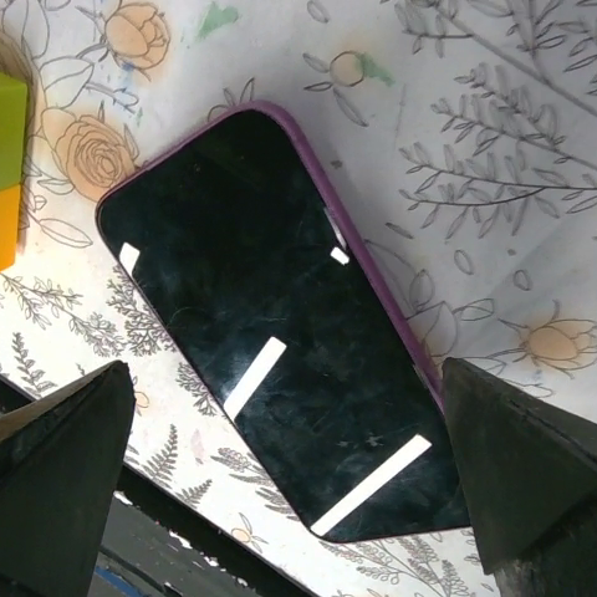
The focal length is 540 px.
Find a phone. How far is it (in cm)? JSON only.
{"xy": [231, 236], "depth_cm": 15.1}
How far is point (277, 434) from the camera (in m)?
0.180
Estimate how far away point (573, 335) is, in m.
0.142
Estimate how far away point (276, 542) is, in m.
0.219
